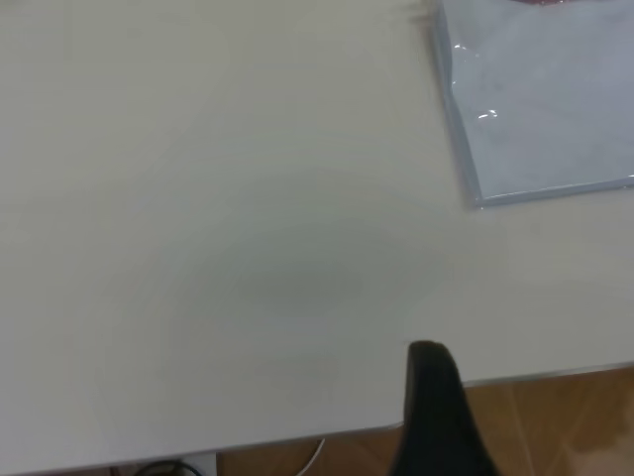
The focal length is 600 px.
I want to know how far the bag located at x=555, y=99 is from the camera.
Answer: 58.6 cm
How far is point x=232, y=305 from the bag located at x=555, y=99?
Answer: 36.3 cm
Let me check the distance from point x=53, y=311 to point x=81, y=270.
Answer: 4.0 cm
Can you tell how far point x=232, y=305 is from the camera?
Answer: 49.8 cm
In this picture, how far from the camera is point x=53, y=311?
Answer: 49.3 cm
